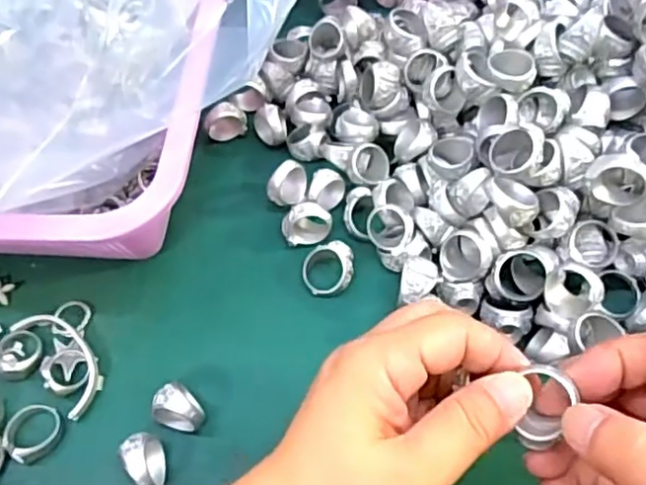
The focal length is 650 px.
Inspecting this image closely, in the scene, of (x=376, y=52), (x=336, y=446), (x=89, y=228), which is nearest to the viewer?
(x=336, y=446)

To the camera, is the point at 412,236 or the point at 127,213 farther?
the point at 412,236

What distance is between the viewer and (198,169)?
0.399 metres

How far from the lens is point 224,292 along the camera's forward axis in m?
0.349

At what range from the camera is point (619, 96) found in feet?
1.148

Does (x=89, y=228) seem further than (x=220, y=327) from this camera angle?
No

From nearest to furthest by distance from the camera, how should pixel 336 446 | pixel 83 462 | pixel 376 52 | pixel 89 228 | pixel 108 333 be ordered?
pixel 336 446 → pixel 89 228 → pixel 83 462 → pixel 108 333 → pixel 376 52

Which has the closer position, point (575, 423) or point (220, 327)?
point (575, 423)

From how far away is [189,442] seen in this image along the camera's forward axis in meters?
0.310

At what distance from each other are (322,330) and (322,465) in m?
0.119

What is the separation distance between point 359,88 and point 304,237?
3.91 inches

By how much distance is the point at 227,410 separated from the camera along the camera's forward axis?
319 mm

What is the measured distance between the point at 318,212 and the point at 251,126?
8.8 cm

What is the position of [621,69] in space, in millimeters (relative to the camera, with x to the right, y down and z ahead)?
(155, -90, 340)

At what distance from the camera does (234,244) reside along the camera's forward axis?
36.4 centimetres

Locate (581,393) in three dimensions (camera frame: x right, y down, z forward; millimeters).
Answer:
(92, 54, 237)

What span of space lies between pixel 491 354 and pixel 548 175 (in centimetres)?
11.9

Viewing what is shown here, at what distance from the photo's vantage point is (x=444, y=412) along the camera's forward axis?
0.228 meters

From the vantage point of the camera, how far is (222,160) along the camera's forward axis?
401 mm

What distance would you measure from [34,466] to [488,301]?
234 millimetres

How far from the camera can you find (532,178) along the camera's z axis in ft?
1.069

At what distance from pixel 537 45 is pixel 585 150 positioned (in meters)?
0.065

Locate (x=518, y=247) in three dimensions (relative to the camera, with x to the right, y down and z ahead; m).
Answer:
(0.098, 0.002, 0.329)
